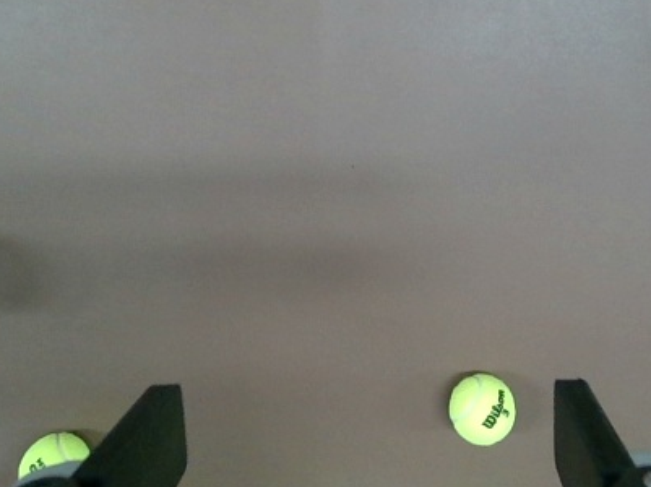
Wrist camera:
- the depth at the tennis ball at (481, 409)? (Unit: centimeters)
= 62.1
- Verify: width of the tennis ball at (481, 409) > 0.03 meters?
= yes
